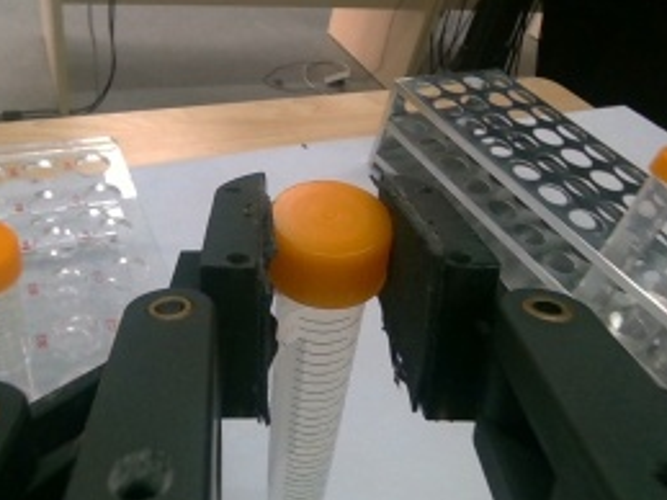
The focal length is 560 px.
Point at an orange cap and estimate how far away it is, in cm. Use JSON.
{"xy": [330, 243], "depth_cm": 9.4}
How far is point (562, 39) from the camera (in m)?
1.360
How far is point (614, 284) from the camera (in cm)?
27.8
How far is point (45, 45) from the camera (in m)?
1.916
